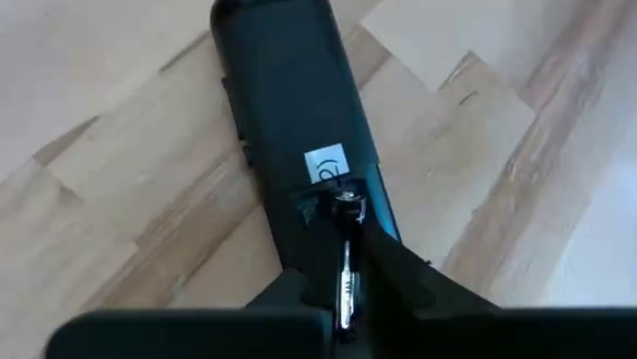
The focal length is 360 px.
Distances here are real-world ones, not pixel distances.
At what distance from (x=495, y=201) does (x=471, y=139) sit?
28mm

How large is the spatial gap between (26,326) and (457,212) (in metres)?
0.145

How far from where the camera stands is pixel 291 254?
0.105 m

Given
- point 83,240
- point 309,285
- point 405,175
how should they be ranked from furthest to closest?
point 405,175 → point 83,240 → point 309,285

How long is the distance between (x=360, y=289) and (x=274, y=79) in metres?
0.067

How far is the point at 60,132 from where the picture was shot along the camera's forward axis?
0.105 meters

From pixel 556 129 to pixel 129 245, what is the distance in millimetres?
182

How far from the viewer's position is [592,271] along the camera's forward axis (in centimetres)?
15.6

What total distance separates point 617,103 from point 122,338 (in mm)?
230

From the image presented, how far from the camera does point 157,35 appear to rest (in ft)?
0.387

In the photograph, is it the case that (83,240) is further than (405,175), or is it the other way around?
(405,175)

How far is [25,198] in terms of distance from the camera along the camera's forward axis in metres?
0.100

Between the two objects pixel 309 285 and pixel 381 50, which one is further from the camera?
pixel 381 50

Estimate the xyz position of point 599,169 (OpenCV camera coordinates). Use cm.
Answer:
(13.4, -0.5, 16.7)

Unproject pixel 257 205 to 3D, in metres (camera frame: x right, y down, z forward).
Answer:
(-0.021, 0.009, 0.119)

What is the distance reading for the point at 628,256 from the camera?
164 millimetres

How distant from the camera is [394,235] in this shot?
11.3 centimetres

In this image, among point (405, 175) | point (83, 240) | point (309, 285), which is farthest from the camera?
point (405, 175)

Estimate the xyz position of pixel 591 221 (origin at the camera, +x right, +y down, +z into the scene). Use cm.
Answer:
(12.5, 1.9, 16.0)

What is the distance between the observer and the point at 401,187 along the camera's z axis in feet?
0.444

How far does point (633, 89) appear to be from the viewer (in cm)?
18.2

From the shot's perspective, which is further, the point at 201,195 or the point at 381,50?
the point at 381,50

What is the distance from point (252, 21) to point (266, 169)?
47 millimetres
